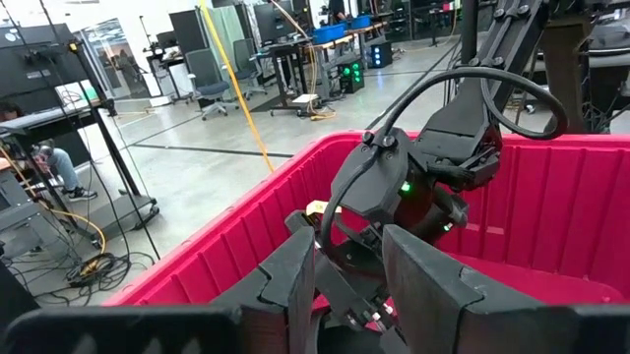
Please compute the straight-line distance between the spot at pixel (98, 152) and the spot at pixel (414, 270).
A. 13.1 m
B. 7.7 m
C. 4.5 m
C

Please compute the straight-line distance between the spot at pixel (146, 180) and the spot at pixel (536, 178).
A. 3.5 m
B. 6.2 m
A

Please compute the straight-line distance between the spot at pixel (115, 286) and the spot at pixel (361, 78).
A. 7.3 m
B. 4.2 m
B

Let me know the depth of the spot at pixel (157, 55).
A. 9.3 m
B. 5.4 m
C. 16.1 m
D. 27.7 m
B

